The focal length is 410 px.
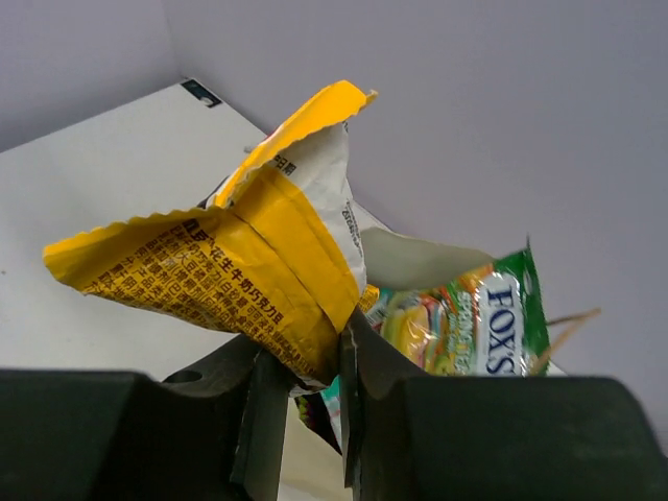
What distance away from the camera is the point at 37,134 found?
779mm

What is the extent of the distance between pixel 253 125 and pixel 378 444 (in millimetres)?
846

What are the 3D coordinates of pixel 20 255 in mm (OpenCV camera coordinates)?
(-467, -2, 600)

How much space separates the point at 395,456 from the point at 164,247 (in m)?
0.062

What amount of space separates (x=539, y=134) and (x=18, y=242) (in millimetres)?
731

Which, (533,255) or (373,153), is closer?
(533,255)

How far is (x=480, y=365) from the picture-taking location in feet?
0.974

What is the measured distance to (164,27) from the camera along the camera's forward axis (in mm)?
835

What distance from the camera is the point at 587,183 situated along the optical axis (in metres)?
0.436

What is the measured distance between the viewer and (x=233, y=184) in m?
0.084

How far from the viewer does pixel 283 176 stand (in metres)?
0.091

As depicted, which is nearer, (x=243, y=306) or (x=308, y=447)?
(x=243, y=306)

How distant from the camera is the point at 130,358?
53.2 centimetres

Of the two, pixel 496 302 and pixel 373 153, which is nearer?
pixel 496 302

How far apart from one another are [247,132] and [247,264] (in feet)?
2.581

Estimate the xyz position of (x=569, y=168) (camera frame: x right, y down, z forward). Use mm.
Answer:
(256, -96, 441)

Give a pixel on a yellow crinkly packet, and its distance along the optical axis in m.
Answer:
(240, 282), 0.087 m

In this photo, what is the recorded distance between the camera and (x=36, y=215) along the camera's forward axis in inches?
25.35
